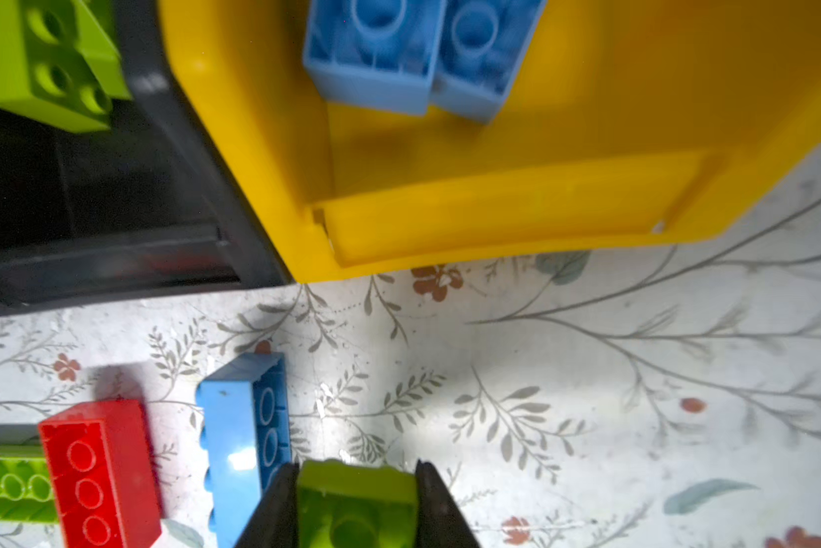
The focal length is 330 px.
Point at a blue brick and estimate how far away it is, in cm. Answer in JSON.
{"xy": [241, 396], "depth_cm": 11.5}
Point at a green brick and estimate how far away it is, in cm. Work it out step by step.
Location: (0, 475)
Opposite edges: (2, 445), (3, 520)
Span in pixels = √((3 − 2)² + (520 − 445)²) = 75 px
Actual span ≈ 3.5 cm
Distance from the camera = focal length × actual span ÷ span in pixels = 330 × 3.5 ÷ 75 = 15.4 cm
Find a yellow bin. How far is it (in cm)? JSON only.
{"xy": [671, 102], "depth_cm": 8.9}
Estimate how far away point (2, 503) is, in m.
0.17
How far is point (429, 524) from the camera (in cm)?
7.1
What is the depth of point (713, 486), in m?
0.13
